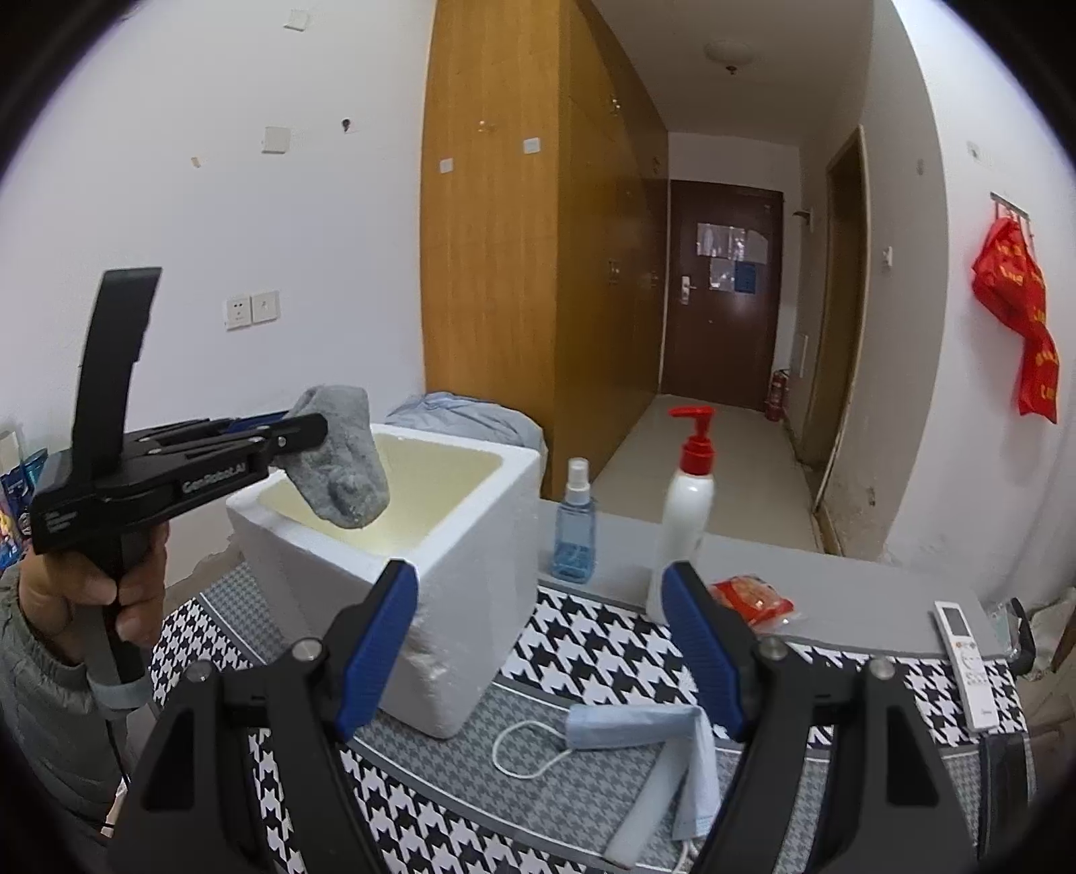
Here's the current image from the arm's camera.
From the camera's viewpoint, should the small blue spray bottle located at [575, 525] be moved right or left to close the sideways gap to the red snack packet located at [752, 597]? right
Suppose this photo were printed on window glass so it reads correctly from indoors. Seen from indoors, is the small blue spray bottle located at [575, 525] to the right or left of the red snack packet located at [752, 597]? left
